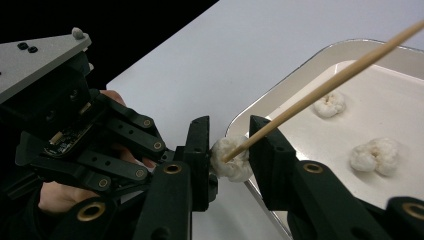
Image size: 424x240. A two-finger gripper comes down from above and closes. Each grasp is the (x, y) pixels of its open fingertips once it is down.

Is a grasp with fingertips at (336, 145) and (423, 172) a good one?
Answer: Yes

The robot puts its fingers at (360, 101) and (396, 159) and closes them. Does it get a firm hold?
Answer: No

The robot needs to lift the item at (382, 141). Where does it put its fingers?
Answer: [[362, 133], [398, 191]]

